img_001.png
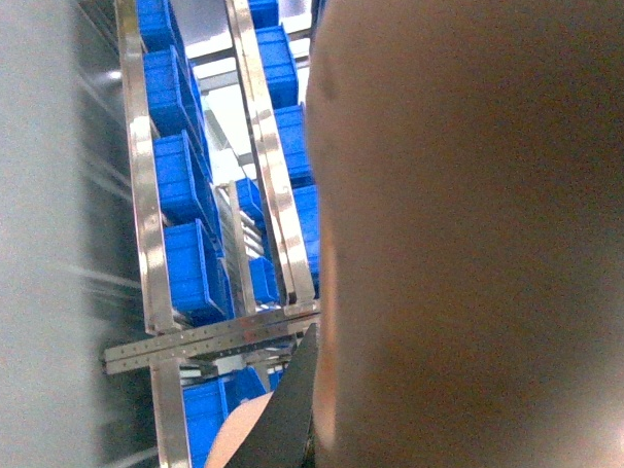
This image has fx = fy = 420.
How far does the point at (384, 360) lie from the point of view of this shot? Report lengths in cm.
4.7 cm.
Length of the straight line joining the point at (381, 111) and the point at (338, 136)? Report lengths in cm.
0.6 cm.
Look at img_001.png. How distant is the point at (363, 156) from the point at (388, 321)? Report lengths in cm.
1.8 cm.
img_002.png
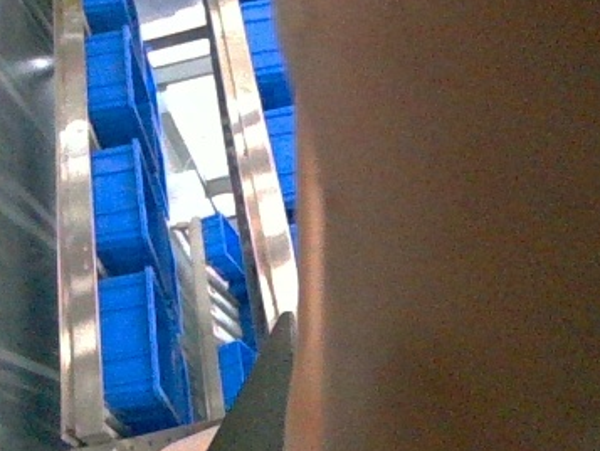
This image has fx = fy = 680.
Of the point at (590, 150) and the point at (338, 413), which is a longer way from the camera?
The point at (338, 413).
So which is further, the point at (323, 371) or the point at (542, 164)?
The point at (323, 371).
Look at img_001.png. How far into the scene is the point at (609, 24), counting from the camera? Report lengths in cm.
3.6 cm.
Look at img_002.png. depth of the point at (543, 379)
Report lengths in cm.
5.2 cm.
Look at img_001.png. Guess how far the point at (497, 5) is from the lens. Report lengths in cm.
3.8 cm.
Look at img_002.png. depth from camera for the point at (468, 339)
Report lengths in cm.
5.4 cm.
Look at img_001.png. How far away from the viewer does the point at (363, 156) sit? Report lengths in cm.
4.5 cm.
